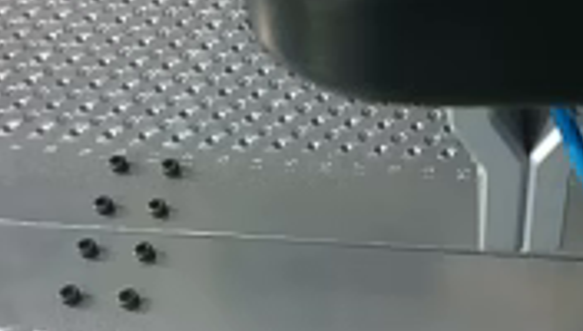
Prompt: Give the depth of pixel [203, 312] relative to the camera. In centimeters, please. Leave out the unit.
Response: 52.6

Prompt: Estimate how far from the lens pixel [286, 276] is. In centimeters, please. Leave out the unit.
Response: 53.5

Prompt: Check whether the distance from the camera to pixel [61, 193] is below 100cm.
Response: yep

